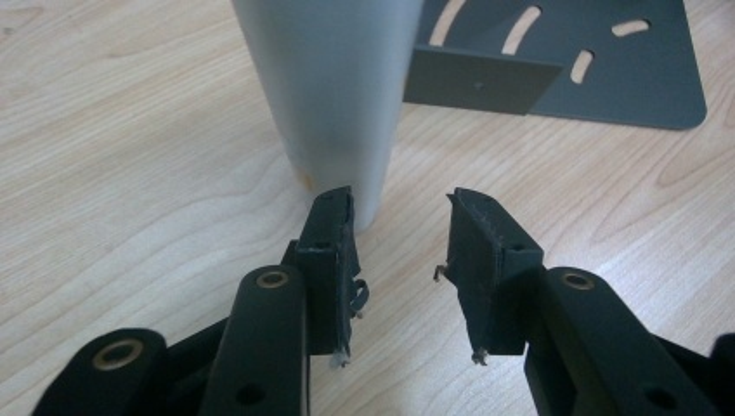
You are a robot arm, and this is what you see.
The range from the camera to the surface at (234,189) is 7 inches.
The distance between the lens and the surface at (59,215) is 7 inches.
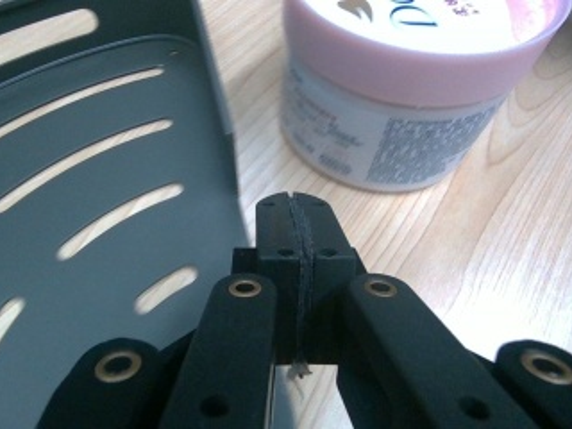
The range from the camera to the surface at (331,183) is 7 inches.
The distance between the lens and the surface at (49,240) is 6 inches.
